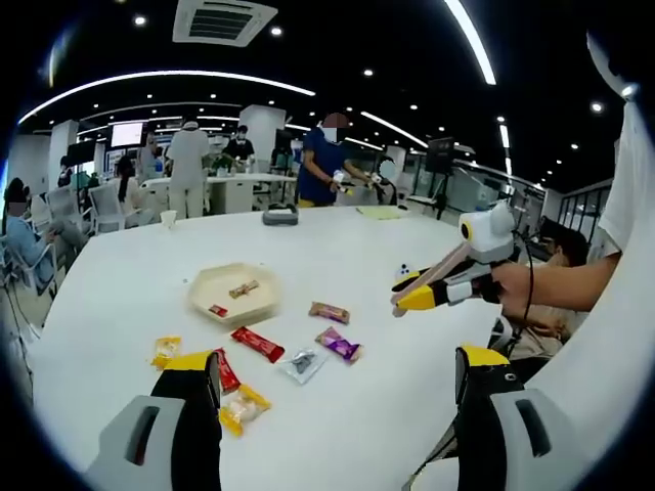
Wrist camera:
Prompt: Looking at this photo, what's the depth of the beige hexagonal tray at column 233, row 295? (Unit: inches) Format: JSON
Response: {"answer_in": 17.4}

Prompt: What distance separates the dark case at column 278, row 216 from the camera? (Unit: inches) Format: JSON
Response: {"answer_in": 37.7}

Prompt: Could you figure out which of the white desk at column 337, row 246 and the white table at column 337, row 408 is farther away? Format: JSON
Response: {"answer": "white desk"}

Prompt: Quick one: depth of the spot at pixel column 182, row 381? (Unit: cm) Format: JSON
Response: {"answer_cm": 6.4}

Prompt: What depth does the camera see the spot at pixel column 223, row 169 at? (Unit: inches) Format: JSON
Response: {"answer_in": 107.4}

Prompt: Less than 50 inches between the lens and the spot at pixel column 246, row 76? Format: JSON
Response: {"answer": false}

